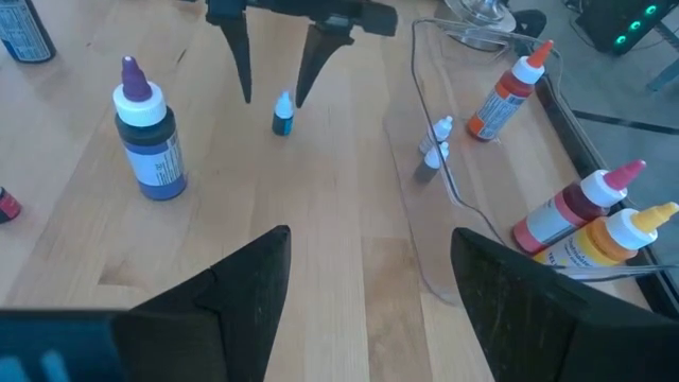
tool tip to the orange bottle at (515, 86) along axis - 25.2 centimeters.
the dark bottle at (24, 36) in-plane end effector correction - Left 28.0 centimeters, then up 7.7 centimeters.
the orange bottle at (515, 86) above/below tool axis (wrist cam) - Up 3.4 centimeters.
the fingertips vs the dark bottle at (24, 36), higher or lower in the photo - Lower.
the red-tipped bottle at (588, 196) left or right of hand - Right.
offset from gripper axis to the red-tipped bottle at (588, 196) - Right 18.2 centimeters, then down 4.1 centimeters.
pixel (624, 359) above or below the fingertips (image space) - Below.
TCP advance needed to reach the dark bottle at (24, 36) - 22.4 centimeters.
